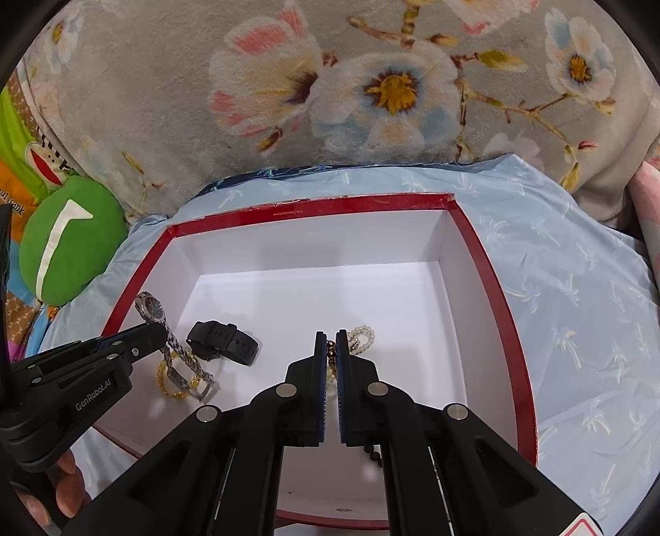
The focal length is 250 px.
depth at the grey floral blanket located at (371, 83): 10.1 inches
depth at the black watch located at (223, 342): 8.4 inches
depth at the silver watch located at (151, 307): 6.2 inches
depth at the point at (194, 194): 17.3 inches
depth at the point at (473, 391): 6.5 inches
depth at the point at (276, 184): 13.9 inches
